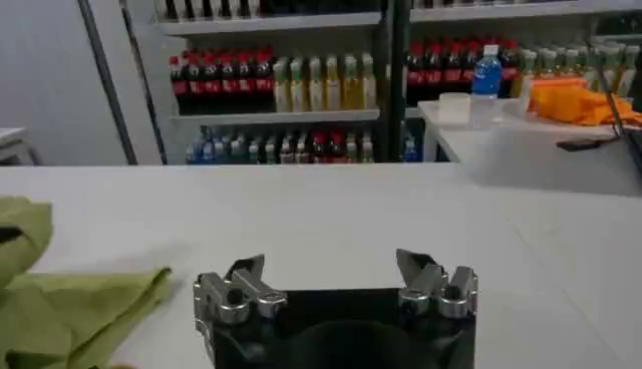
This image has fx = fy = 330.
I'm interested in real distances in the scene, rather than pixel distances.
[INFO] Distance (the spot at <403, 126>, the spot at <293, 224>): 914 mm
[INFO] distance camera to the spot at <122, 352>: 314 mm
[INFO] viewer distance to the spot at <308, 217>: 520 mm
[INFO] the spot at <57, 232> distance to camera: 516 mm
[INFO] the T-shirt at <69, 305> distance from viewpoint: 337 mm
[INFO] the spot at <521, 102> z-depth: 1046 mm
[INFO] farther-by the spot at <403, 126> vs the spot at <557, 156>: 597 mm
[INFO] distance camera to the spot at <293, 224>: 504 mm
